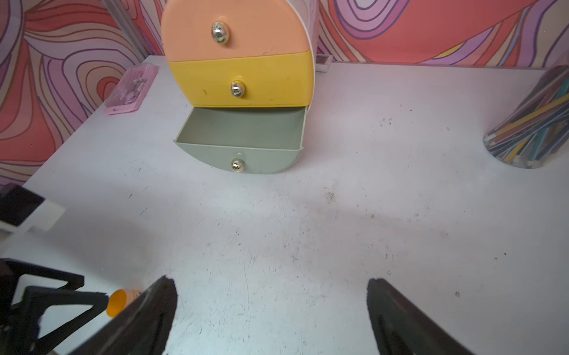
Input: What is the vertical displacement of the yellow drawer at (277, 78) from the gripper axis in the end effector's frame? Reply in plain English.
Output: The up/down offset of the yellow drawer at (277, 78) from the tool axis, in the gripper's own frame, is 7.8 cm up.
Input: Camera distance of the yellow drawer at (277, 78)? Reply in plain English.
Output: The distance between the lens and the yellow drawer at (277, 78) is 31.1 cm.
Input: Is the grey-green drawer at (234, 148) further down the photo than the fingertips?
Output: No.
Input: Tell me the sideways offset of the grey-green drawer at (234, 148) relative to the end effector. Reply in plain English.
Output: Lining my fingers up with the grey-green drawer at (234, 148) takes a sideways move of 6.9 cm left.
